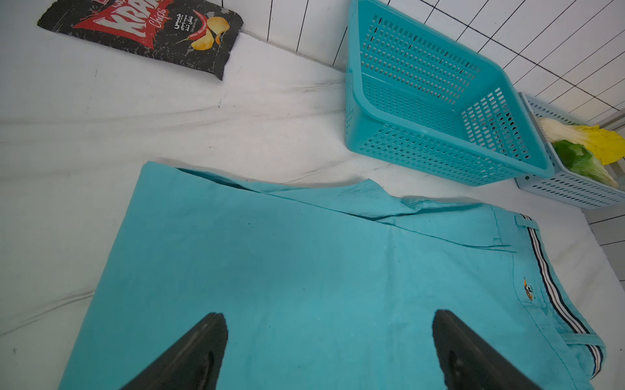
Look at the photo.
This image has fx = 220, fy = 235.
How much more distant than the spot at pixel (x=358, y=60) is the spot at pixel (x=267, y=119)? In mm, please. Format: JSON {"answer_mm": 45}
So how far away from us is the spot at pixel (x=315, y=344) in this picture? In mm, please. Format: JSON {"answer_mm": 218}
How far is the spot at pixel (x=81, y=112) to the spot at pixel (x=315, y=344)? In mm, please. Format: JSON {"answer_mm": 335}
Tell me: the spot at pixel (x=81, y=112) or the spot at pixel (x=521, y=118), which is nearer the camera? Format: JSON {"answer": "spot at pixel (x=81, y=112)"}
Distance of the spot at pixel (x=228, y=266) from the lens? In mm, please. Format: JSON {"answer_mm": 215}
